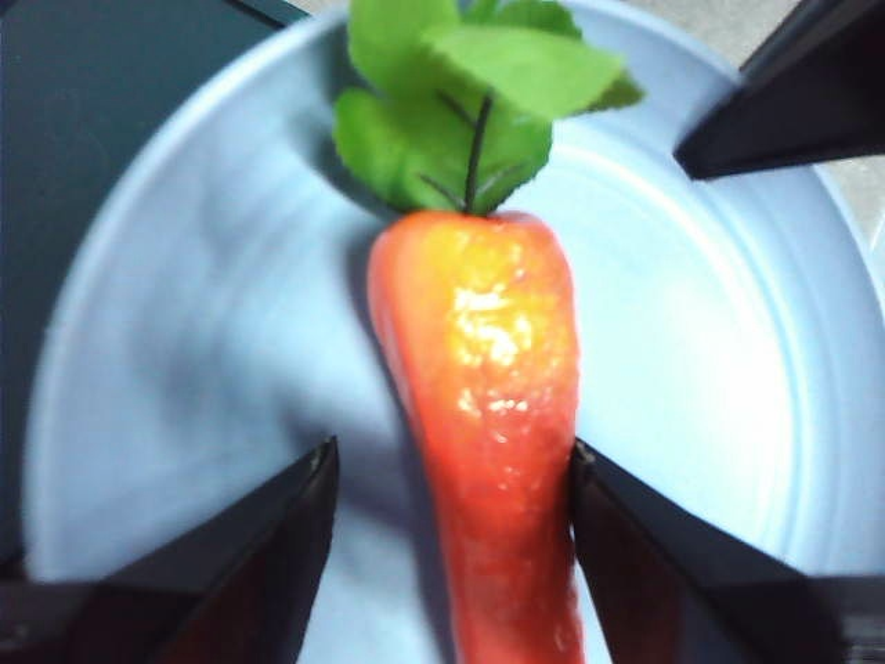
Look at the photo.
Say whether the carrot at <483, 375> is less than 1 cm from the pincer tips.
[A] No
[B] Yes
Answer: A
